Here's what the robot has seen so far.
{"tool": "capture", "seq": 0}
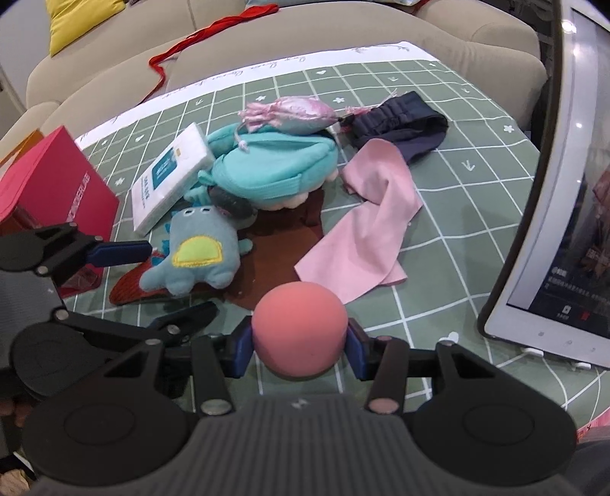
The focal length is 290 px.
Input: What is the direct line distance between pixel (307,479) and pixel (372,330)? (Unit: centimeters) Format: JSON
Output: {"estimate_cm": 13.4}
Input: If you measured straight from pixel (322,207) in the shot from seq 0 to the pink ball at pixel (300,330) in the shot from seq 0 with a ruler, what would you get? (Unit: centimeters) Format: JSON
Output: {"estimate_cm": 11.9}
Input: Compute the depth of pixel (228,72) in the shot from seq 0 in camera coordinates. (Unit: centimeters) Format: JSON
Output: {"estimate_cm": 41.7}
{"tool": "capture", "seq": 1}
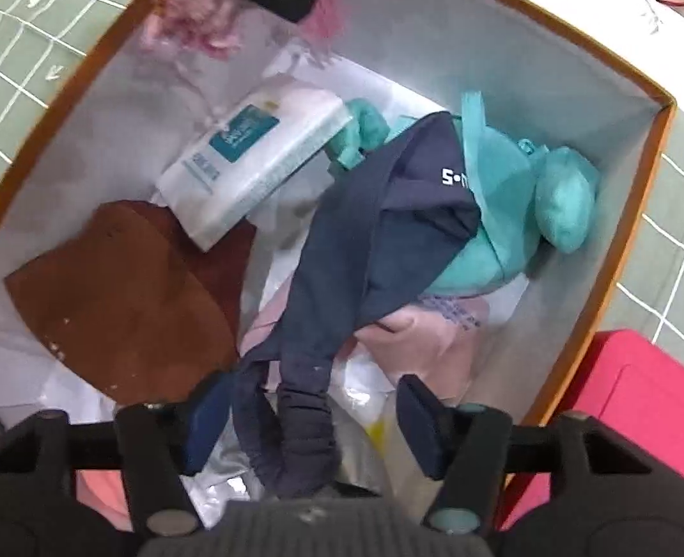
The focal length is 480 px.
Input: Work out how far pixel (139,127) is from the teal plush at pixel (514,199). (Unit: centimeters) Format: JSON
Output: {"estimate_cm": 18.5}
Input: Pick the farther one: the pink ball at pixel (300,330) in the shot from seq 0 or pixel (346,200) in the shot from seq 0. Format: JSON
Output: {"estimate": "pixel (346,200) in the shot from seq 0"}
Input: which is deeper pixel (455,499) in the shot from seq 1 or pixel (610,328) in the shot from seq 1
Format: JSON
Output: {"estimate": "pixel (610,328) in the shot from seq 1"}
